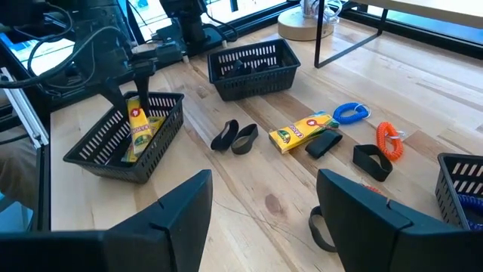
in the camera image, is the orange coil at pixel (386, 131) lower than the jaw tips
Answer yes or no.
no
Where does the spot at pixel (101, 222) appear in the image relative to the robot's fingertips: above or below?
below
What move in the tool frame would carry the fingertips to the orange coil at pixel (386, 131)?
right: 18.7 centimeters / down: 6.0 centimeters / forward: 22.9 centimeters
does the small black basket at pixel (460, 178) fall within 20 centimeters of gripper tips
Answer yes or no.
no
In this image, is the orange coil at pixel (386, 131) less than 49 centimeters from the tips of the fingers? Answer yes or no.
yes
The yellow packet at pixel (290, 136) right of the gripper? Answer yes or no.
yes
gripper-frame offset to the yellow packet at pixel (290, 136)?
right: 5.1 centimeters / down: 6.7 centimeters / forward: 22.9 centimeters
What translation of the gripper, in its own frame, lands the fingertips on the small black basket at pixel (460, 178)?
right: 21.6 centimeters / down: 7.8 centimeters / forward: 12.9 centimeters
